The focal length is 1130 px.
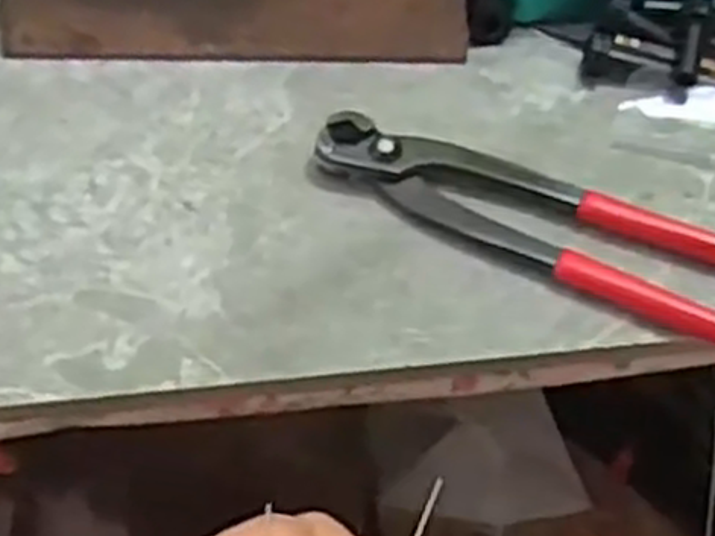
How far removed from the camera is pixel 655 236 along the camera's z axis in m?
0.407

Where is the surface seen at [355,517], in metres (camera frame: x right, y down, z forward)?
(0.001, 0.244, 1.138)

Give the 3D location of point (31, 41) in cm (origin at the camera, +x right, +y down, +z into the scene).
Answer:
(-13.0, -9.2, 47.2)

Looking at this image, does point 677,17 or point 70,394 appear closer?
point 70,394

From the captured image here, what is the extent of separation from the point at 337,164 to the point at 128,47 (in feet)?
0.367

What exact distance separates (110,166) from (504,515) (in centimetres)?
82.0

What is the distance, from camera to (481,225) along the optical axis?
416 millimetres

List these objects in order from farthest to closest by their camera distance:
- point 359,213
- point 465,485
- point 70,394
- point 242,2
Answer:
point 465,485 → point 242,2 → point 359,213 → point 70,394

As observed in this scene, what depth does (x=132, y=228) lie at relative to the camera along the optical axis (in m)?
0.420

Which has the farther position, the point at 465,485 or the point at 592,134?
the point at 465,485

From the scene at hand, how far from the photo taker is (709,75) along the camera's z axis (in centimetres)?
45.2

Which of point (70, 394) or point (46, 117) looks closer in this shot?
point (70, 394)

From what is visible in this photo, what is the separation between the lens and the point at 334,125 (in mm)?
428

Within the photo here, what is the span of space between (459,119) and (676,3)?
0.114m

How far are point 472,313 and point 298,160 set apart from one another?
0.095 m

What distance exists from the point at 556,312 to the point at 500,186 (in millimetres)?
56

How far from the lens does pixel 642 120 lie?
450mm

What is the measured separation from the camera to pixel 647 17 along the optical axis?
0.466 metres

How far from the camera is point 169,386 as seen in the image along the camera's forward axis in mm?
384

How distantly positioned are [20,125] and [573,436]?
0.867 meters

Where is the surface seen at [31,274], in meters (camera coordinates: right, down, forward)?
(-0.111, 0.002, 0.409)

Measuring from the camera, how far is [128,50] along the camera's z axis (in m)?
0.472

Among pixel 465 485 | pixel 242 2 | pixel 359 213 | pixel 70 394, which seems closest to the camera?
pixel 70 394
